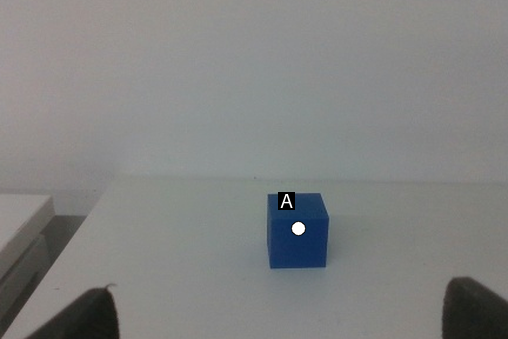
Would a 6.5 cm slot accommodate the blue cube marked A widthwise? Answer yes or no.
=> yes
